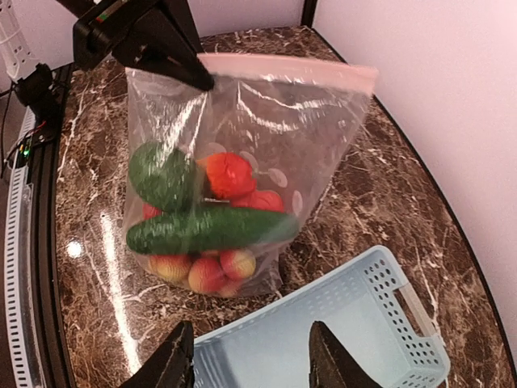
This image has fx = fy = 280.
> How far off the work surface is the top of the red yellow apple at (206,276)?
5.0 inches
